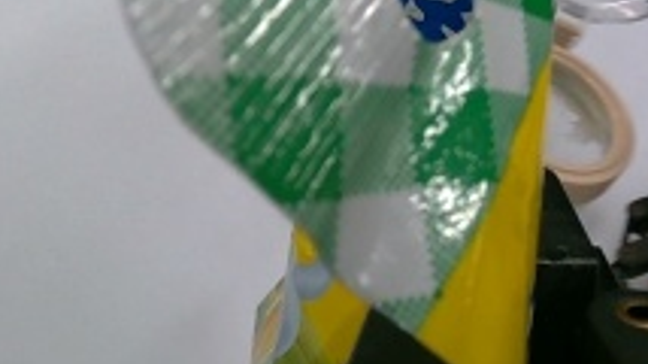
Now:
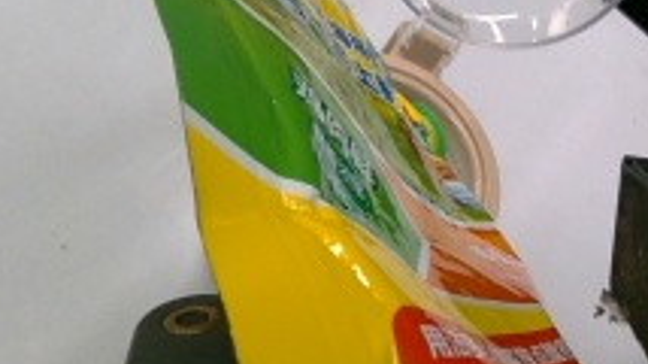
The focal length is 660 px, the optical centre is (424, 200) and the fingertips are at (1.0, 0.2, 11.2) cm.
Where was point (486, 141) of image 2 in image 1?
[616, 93]
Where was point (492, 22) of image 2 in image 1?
[617, 6]
